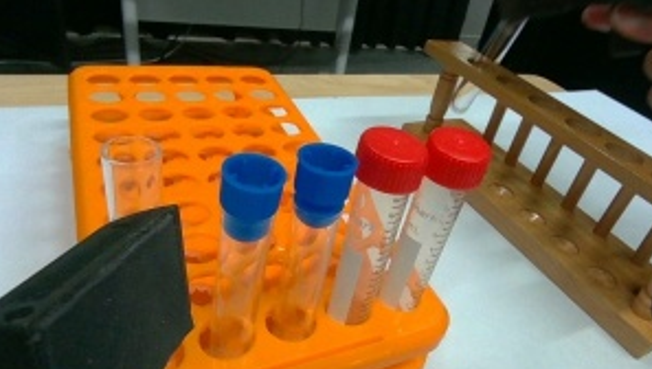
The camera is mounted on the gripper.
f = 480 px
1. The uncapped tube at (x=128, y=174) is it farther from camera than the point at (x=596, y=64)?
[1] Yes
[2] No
2
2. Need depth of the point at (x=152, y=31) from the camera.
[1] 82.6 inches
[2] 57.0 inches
1
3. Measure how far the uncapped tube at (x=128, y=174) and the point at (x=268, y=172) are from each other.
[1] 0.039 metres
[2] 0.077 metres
1
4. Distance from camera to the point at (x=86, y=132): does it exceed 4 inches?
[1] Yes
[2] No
1
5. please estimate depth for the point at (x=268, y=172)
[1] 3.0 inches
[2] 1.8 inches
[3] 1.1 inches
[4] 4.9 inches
4
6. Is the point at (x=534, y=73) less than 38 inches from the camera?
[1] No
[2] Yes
1
